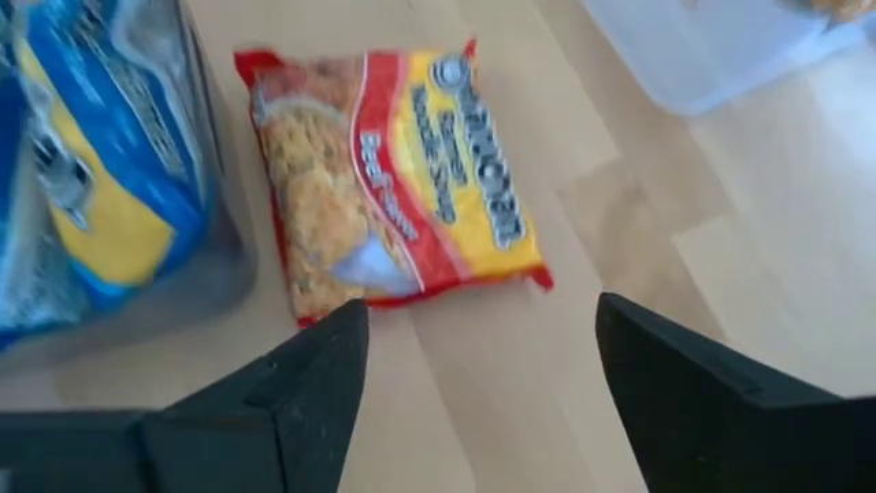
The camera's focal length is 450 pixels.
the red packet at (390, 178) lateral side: left
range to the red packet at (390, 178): 19.0 centimetres
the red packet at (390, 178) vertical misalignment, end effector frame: up: 1.6 centimetres
